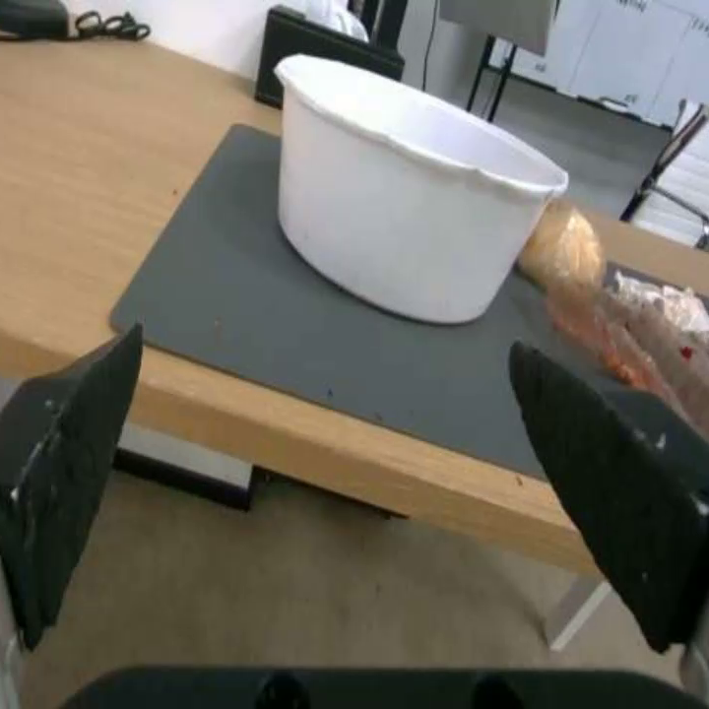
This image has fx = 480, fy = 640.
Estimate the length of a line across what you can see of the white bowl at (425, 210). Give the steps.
Physical size ≈ 18.6 cm
Opposite edges: (283, 139), (516, 256)
Apparent size = √((516 - 283)² + (256 - 139)²) = 261 px
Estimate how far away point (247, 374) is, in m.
0.27
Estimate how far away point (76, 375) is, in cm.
9.8
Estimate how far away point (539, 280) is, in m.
0.47
